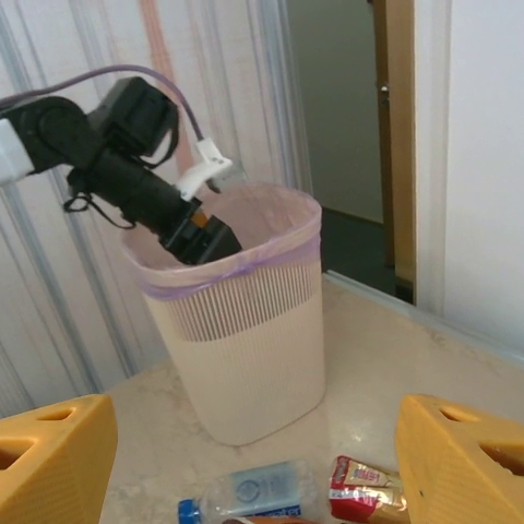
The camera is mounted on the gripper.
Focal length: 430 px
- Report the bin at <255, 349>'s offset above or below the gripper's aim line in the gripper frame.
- Down 269 millimeters
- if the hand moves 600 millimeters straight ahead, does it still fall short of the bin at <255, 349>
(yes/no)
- No
